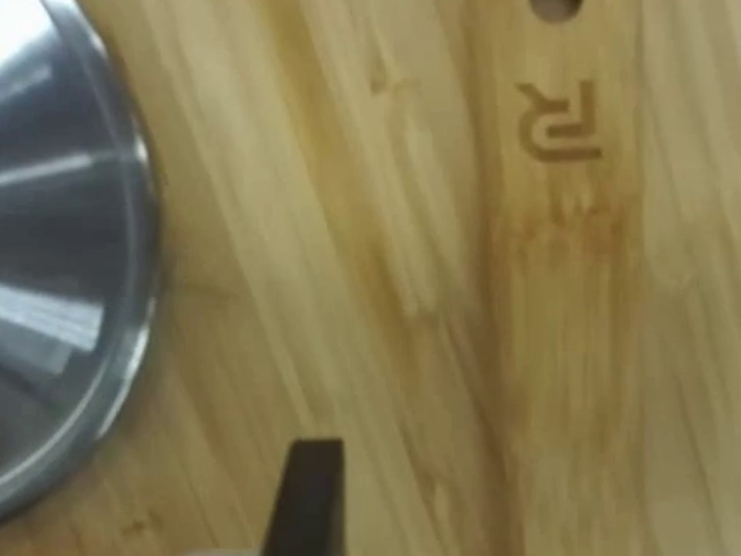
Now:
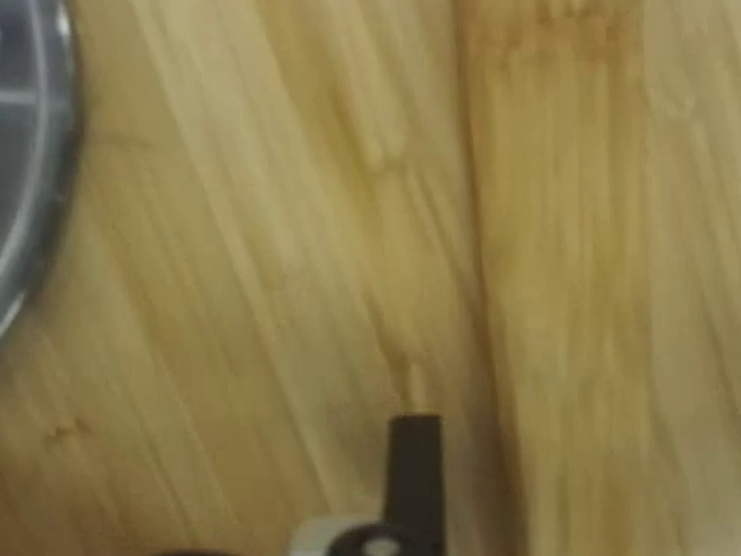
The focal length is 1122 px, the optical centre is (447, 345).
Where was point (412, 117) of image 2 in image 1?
[444, 279]
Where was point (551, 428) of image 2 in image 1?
[552, 551]
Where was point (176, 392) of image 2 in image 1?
[236, 495]
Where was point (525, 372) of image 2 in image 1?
[531, 504]
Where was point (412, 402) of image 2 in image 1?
[436, 513]
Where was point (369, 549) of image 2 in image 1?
on the gripper
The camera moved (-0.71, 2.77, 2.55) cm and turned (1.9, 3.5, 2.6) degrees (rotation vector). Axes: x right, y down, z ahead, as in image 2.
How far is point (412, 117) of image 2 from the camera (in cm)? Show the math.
Same point in image 1: (444, 279)
Lens distortion: small
Without the rotation = (444, 279) rotated by (-1.9, -3.5, -2.6) degrees = (373, 318)
Parallax in y = 318 − 117 = 201 px
Pixels from centre = 318 − 345 = -27 px
Depth = (focal length × move down − pixels from centre × move ahead) / parallax = (1122 × 2.77 − (-27) × 2.55) / 201 = (3107.94 − (-68.85)) / 201 = 3176.79 / 201 = 15.8 cm
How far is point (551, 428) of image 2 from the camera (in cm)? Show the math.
Same point in image 1: (552, 551)
Lens distortion: small
Without the rotation = (552, 551) rotated by (-1.9, -3.5, -2.6) degrees = (494, 585)
Parallax in y = 585 − 428 = 157 px
Pixels from centre = 585 − 345 = 240 px
Depth = (focal length × move down − pixels from centre × move ahead) / parallax = (1122 × 2.77 − 240 × 2.55) / 157 = (3107.94 − 612) / 157 = 2495.94 / 157 = 15.9 cm
